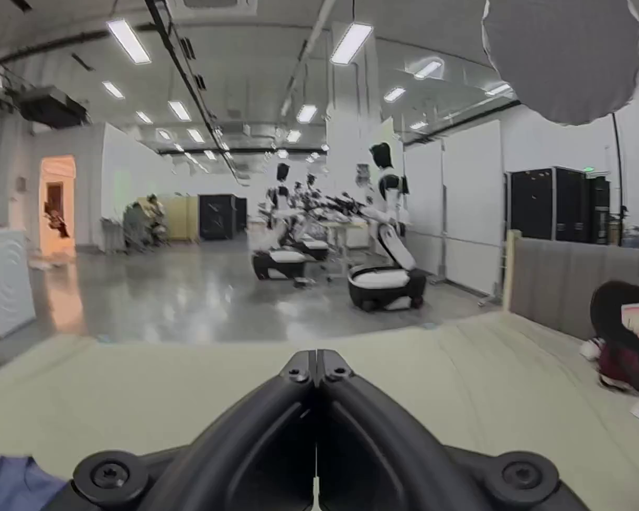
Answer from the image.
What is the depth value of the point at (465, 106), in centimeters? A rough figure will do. 826 cm.
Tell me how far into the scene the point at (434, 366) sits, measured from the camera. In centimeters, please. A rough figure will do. 85 cm.
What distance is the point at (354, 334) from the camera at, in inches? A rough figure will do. 88 in.
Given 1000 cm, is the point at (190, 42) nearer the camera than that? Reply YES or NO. YES.
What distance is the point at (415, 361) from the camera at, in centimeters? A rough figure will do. 88 cm.
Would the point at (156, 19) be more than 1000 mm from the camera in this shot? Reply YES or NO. YES.
